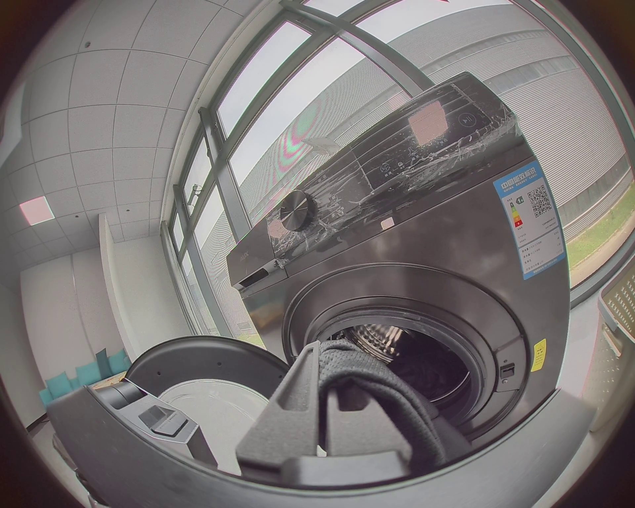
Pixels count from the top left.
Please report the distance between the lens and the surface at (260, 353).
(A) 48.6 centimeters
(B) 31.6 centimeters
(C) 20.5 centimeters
B
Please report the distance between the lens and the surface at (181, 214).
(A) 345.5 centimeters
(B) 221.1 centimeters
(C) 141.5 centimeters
B
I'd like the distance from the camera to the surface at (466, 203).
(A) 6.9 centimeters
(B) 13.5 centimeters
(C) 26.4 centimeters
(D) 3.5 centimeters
B
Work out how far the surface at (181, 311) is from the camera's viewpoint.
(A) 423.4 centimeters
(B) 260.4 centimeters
B
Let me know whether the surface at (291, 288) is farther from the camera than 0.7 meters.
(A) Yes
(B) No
B
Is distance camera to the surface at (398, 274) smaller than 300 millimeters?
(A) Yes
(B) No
A
